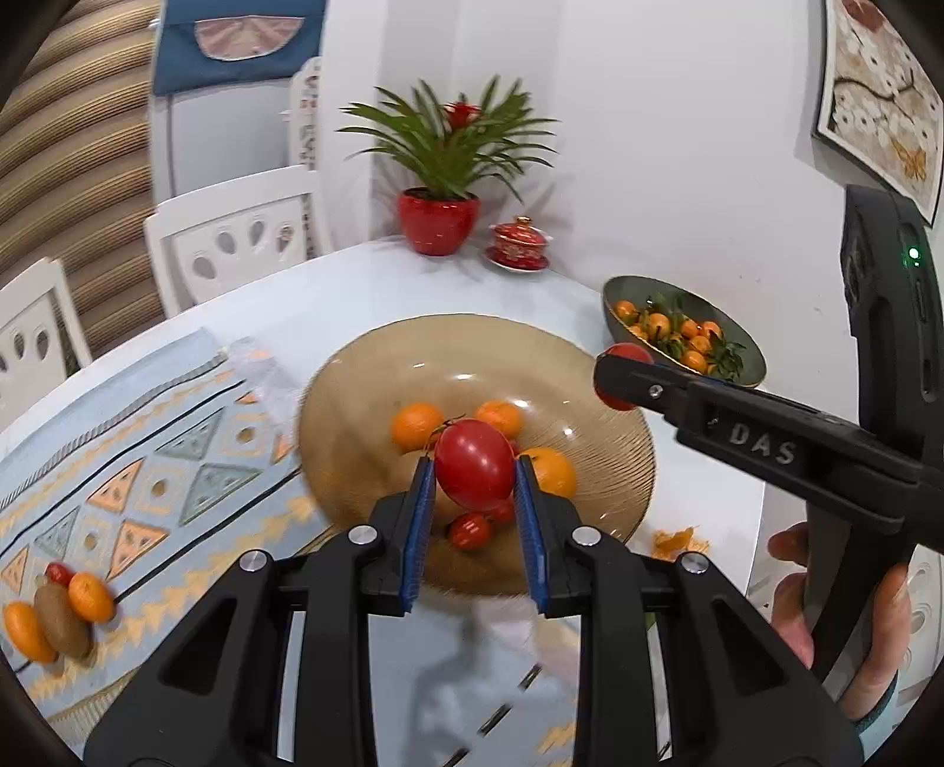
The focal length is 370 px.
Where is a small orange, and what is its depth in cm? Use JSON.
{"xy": [414, 424], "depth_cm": 28.7}
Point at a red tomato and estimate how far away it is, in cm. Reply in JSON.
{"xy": [473, 464], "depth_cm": 11.1}
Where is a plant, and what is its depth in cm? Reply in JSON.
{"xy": [457, 145], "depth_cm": 50.6}
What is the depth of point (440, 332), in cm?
35.5
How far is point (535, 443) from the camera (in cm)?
33.1
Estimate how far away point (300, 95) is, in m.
0.574
